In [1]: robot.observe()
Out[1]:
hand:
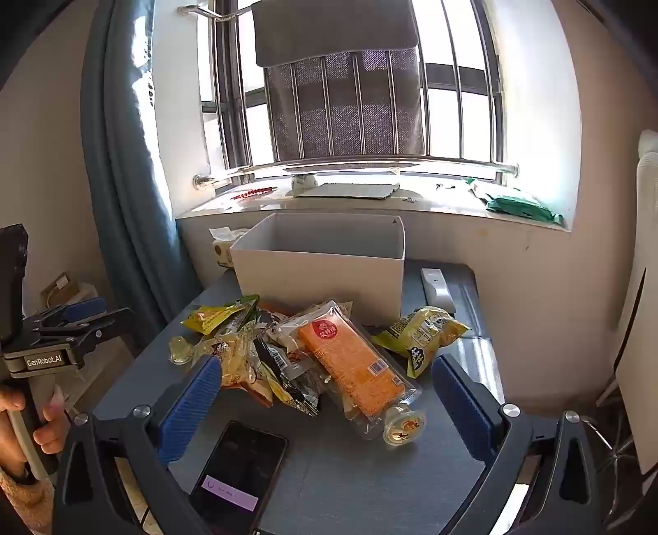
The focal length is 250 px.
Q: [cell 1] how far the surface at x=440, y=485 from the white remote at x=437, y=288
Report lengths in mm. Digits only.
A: 320
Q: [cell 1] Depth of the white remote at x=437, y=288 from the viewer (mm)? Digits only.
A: 413
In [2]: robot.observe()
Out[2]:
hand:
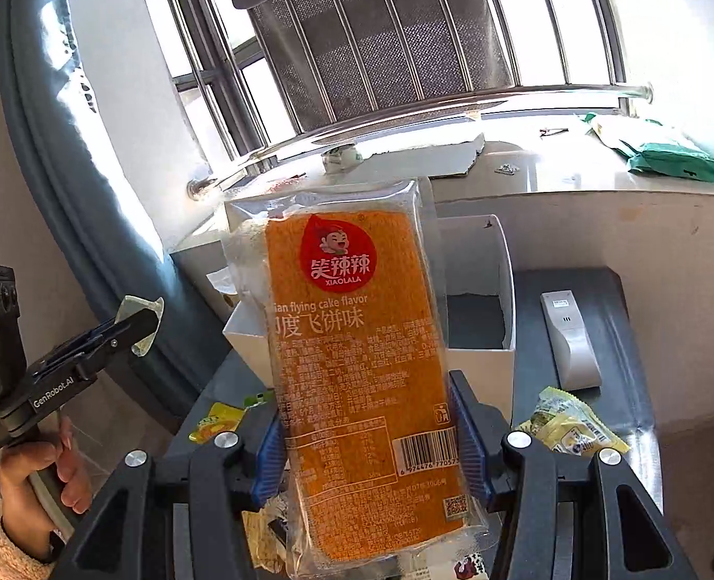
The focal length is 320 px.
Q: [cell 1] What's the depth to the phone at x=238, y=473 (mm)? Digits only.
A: 192
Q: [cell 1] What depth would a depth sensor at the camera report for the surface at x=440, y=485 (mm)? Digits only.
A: 170
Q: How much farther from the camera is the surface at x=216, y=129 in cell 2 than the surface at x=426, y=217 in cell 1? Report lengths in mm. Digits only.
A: 371
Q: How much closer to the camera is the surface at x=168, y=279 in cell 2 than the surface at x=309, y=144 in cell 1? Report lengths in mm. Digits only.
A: 289
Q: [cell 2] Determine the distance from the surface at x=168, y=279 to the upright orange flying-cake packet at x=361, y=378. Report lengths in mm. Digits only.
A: 685
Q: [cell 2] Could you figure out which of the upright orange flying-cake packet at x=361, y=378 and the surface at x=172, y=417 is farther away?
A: surface at x=172, y=417
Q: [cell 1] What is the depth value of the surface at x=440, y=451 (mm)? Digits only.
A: 203
